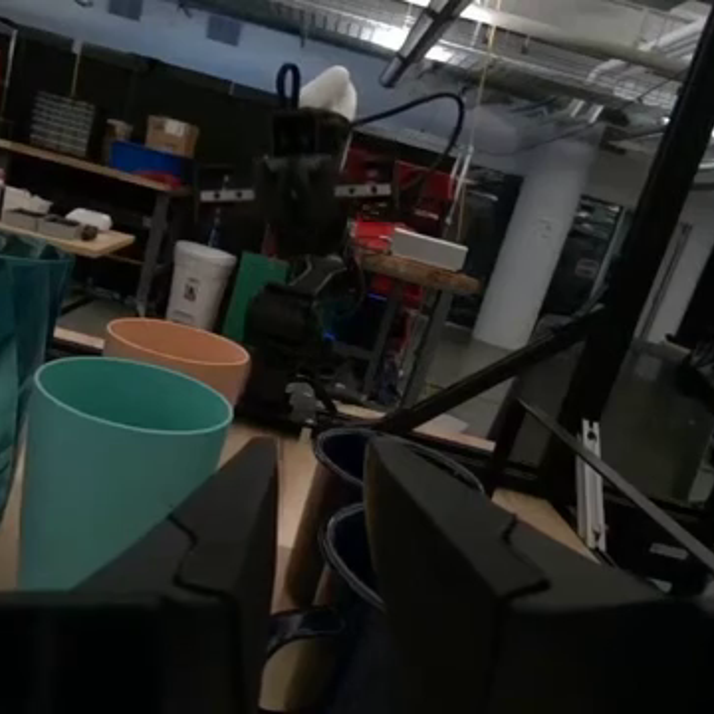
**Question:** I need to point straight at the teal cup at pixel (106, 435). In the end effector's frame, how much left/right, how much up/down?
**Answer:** left by 67 millimetres / down by 43 millimetres

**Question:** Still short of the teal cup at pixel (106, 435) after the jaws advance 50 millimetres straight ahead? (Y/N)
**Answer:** Y

